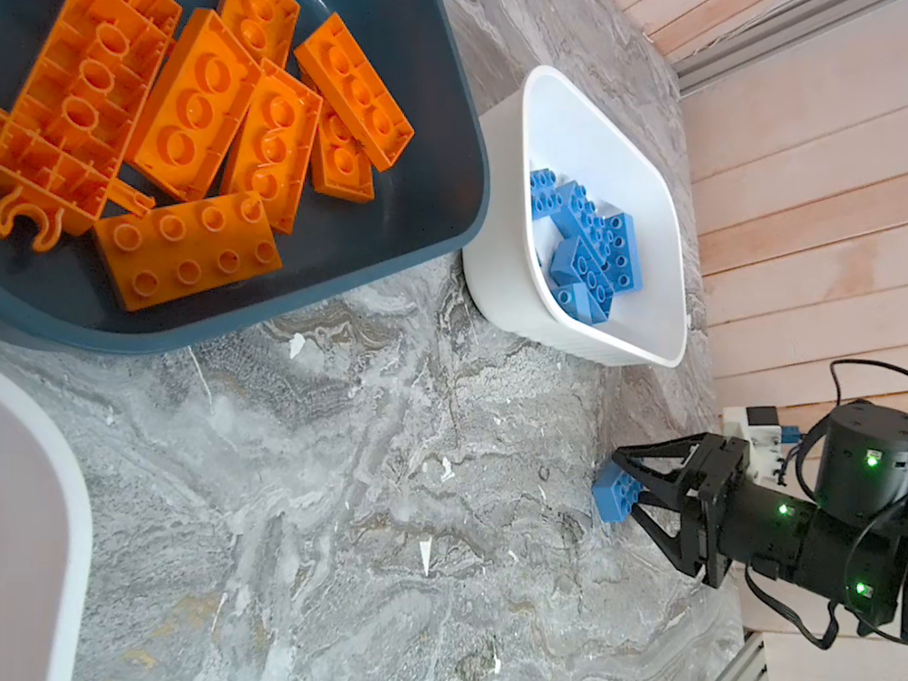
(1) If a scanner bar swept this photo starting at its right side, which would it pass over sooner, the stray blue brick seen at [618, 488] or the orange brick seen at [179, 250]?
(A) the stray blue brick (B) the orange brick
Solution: (A) the stray blue brick
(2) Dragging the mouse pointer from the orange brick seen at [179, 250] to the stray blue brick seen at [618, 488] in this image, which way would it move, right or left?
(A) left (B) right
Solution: (B) right
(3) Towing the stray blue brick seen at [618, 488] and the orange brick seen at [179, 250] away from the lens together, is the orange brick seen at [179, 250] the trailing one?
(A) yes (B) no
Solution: (A) yes
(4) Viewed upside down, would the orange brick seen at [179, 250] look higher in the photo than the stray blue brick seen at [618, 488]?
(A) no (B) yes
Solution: (A) no
